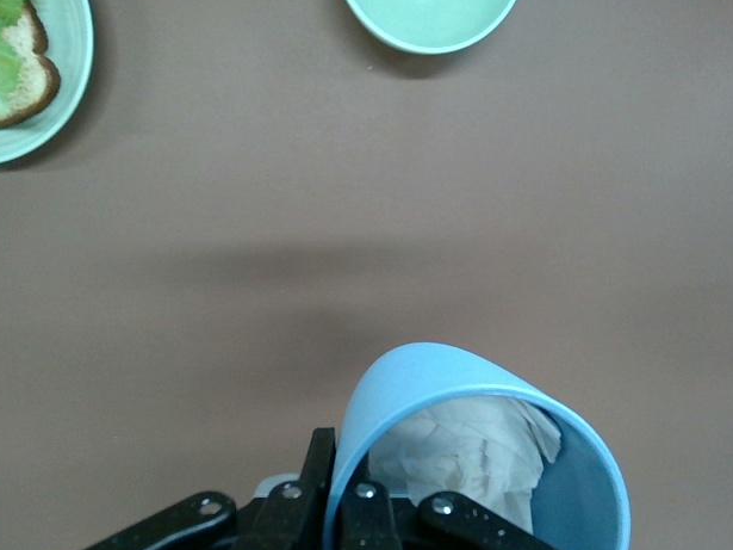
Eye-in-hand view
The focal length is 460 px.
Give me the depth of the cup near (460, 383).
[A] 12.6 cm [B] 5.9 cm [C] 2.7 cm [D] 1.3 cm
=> A
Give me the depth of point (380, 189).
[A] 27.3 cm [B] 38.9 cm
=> B
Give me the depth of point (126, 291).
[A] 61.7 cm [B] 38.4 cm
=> B
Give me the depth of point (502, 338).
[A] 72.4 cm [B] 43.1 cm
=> B
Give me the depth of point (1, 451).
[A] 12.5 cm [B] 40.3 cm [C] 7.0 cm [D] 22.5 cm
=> B
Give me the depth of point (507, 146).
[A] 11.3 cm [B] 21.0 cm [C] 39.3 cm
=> C
